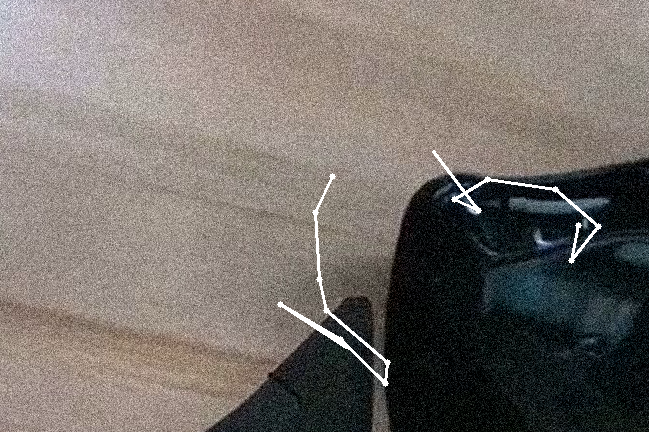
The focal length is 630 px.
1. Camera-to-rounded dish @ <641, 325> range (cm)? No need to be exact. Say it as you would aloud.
twelve centimetres
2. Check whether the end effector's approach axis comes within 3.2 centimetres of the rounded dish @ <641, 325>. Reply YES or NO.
NO
